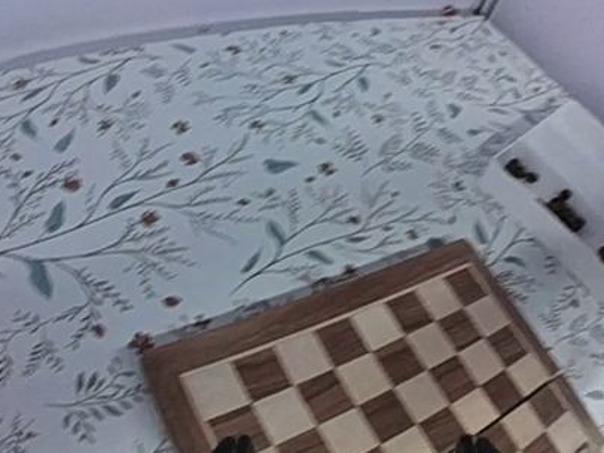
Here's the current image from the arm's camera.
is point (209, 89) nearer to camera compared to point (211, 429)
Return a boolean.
False

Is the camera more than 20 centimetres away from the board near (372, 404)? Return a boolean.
True

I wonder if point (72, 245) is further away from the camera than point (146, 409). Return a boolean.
True

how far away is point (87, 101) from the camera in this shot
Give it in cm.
44.4 centimetres.

